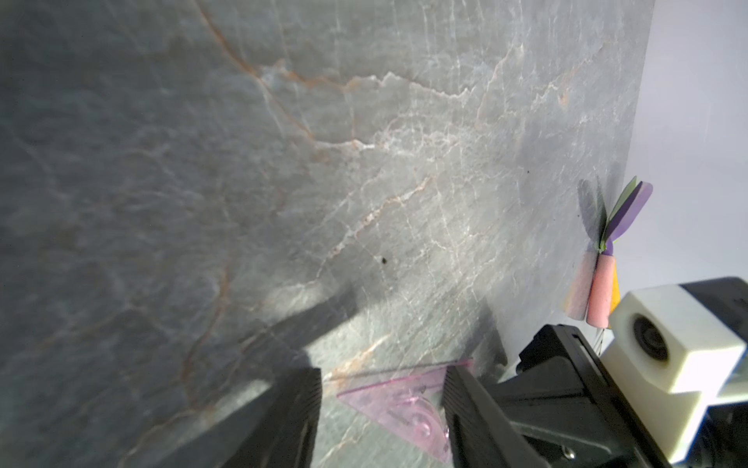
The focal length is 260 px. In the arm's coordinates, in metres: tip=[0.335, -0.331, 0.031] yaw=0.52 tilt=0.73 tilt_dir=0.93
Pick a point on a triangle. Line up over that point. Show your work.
Triangle: at (408, 401)
Where the gripper would land: (350, 354)
Offset right in the picture ≈ 0.037 m
Offset up in the picture ≈ -0.043 m
Picture right, in the arm's axes = (cos(yaw), sin(yaw)) = (cos(0.52), sin(0.52)) = (0.868, 0.497)
Picture up, in the arm's axes = (-sin(yaw), cos(yaw)) = (-0.497, 0.868)
Move = offset right × picture right + offset up × picture up = 0.037 × (0.868, 0.497) + (-0.043) × (-0.497, 0.868) = (0.053, -0.019) m
New position = tip + move = (0.335, -0.331) + (0.053, -0.019) = (0.388, -0.350) m
Distance to move = √(0.053² + (-0.019)²) = 0.056 m
Lined up already (within 0.02 m)? 0.056 ≥ 0.02, so no
